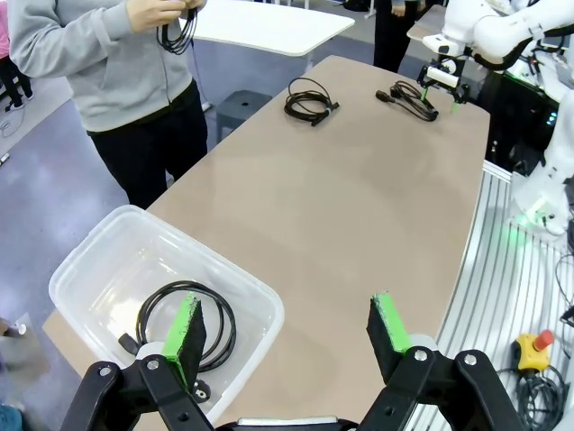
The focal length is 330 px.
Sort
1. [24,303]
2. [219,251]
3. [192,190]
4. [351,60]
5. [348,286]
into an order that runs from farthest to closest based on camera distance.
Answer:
[24,303] → [351,60] → [192,190] → [219,251] → [348,286]

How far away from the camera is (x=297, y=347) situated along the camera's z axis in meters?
0.475

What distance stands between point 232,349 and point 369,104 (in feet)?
2.416

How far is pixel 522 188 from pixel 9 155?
138.00 inches

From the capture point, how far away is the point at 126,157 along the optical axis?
0.776 meters

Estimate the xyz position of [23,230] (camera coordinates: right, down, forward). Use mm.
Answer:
(-1742, 88, 1668)

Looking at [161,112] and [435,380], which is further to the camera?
[161,112]

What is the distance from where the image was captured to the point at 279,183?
0.682 metres

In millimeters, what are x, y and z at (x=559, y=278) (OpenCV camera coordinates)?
(780, 174, 692)

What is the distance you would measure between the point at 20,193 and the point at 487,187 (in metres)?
2.800

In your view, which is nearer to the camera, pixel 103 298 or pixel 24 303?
pixel 103 298

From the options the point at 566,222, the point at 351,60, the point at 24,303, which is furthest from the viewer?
the point at 24,303

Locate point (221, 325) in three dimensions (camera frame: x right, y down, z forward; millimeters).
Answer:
(-100, 167, 472)

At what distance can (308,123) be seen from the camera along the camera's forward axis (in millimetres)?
814

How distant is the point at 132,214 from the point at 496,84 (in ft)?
6.448

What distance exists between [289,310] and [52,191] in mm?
2141

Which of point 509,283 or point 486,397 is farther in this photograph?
point 509,283

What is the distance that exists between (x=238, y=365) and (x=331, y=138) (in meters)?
0.554

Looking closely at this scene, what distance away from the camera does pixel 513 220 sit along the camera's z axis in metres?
0.801

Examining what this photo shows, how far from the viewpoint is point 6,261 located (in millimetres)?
1522

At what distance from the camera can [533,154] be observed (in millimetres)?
1956

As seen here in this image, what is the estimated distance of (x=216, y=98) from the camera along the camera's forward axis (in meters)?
2.329

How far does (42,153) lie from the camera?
2121mm
